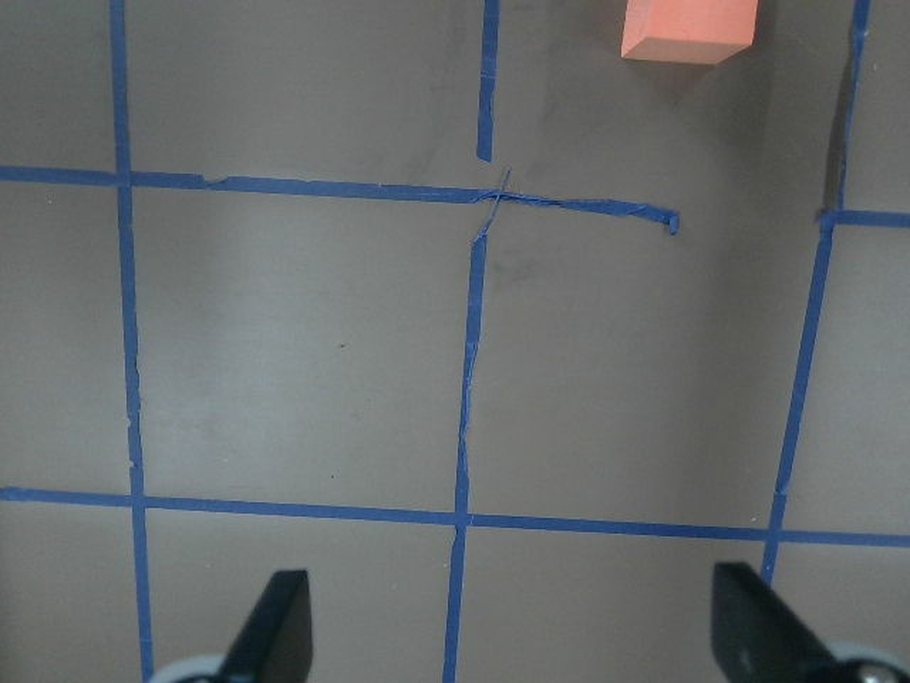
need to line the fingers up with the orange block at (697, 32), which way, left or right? right
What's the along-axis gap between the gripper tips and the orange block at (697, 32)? 0.237 meters
